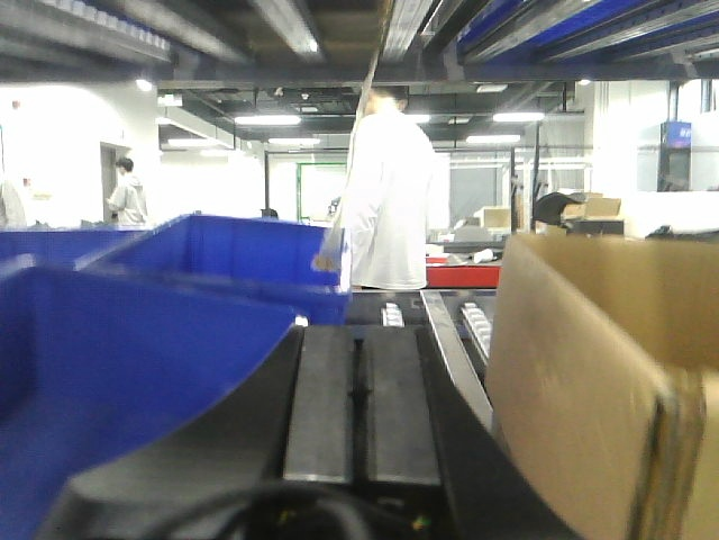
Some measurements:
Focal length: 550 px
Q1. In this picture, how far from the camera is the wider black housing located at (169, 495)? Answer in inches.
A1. 2.6 inches.

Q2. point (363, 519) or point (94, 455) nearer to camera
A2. Point (363, 519).

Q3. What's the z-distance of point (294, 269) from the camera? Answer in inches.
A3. 45.0 inches.

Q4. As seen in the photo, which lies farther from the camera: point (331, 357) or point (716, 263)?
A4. Point (716, 263).

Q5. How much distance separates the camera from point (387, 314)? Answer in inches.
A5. 40.9 inches.

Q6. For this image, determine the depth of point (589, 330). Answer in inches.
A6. 13.6 inches.

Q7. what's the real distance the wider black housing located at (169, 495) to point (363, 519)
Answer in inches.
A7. 1.0 inches.

